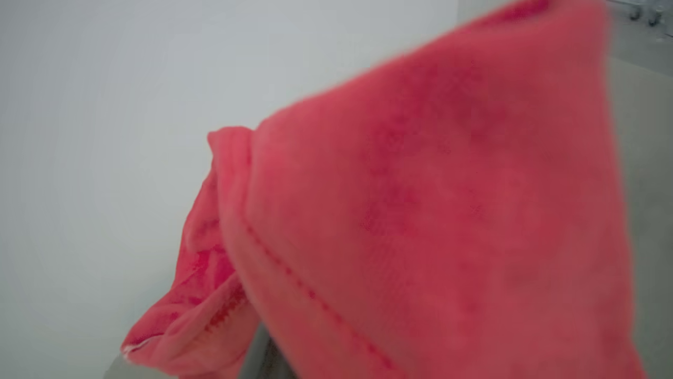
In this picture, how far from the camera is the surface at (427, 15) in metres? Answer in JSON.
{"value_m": 0.530}
